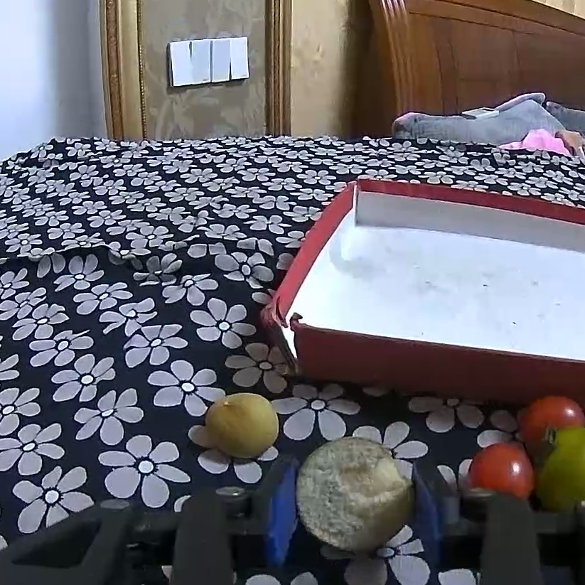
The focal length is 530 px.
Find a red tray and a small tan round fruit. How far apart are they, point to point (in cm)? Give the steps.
Red tray: pixel (552, 378), depth ≈ 21.7 cm
Small tan round fruit: pixel (241, 426), depth ≈ 19.9 cm
Difference in the image plane ≈ 12.9 cm
Depth difference = 21.7 − 19.9 = 1.8 cm
Straight-line distance = √(difference in the image plane² + depth difference²) = √(12.9² + 1.8²) = 13.0 cm
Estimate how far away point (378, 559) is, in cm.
15.8
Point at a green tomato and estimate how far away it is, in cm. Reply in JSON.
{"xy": [577, 468], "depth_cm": 17.4}
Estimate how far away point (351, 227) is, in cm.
37.0
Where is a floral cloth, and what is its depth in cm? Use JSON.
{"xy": [19, 342], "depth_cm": 25.6}
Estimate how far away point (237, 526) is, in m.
0.094
